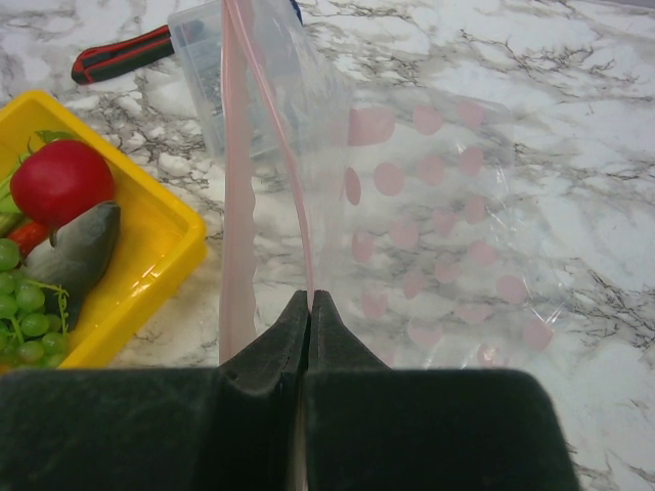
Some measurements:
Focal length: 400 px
Checking: how far is pixel <495, 251> from my camera right now in m? 0.376
Let me check the distance from pixel <311, 319> to pixel <495, 251>. Measure in m. 0.308
What's the camera depth reading for pixel <561, 98> in m? 0.431
how far away is pixel <220, 172> from the camera in this shot
Measure in m. 0.417
Pixel <281, 330> is how far from the camera in m? 0.104
